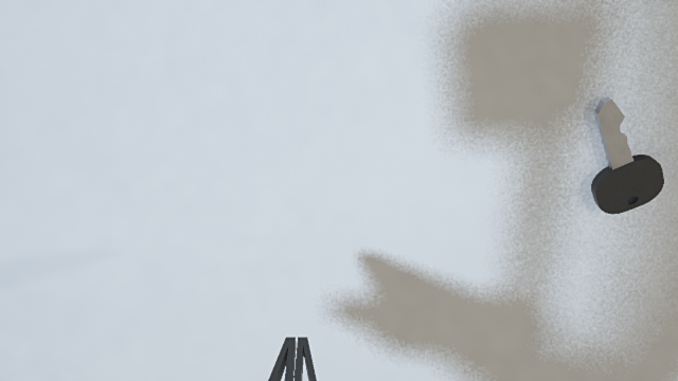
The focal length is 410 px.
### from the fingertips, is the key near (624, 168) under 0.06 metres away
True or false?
False

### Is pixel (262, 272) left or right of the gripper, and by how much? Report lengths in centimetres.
2 to the left

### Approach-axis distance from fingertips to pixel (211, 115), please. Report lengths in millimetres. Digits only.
56

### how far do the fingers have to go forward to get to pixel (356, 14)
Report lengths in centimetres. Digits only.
6

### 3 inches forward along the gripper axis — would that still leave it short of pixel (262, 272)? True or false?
False

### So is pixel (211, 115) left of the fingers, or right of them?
left

